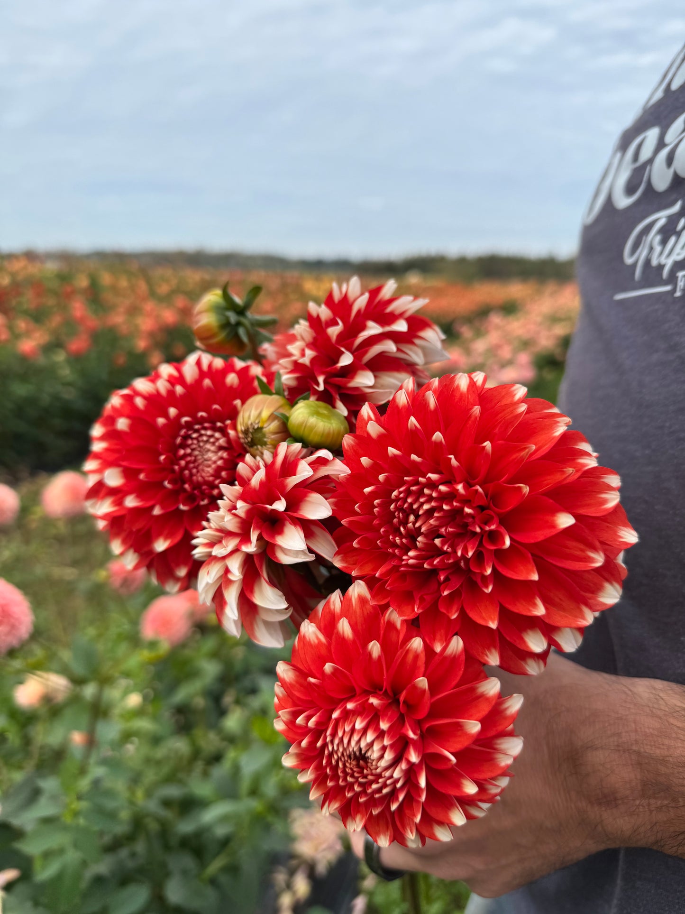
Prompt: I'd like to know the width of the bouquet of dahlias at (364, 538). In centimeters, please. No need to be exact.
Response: I'd put it at 19 cm.

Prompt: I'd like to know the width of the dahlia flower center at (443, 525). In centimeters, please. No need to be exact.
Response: I'd put it at 4 cm.

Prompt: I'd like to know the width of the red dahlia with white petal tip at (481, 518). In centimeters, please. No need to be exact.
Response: I'd put it at 11 cm.

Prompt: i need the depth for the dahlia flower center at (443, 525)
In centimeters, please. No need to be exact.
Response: About 28 cm from the camera.

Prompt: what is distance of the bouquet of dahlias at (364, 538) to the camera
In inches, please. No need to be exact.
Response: It's about 11 in away.

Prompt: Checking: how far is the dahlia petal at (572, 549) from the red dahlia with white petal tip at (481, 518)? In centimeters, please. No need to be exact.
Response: About 3 cm.

